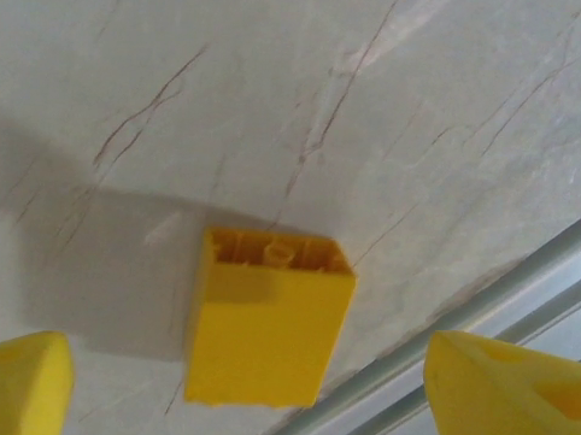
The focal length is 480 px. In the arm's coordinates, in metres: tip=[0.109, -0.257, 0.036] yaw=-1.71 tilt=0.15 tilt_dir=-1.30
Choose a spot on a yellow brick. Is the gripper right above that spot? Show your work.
Yellow brick: at (264, 317)
Where the gripper would land: (243, 329)
Error right in the picture ≈ 0.004 m
Error up in the picture ≈ 0.003 m
Picture right, in the arm's axes = (cos(yaw), sin(yaw)) = (cos(-1.71), sin(-1.71)) = (-0.139, -0.990)
Picture up, in the arm's axes = (-sin(yaw), cos(yaw)) = (0.990, -0.139)
Move = error right · picture right + error up · picture up = 0.004 · (-0.139, -0.990) + 0.003 · (0.990, -0.139) = (0.002, -0.004) m
Goal = tip + move = (0.109, -0.257) + (0.002, -0.004) = (0.111, -0.261) m
Distance to move = √(0.002² + (-0.004)²) = 0.004 m
Lined up (within 0.02 m)? 0.004 < 0.02, so yes
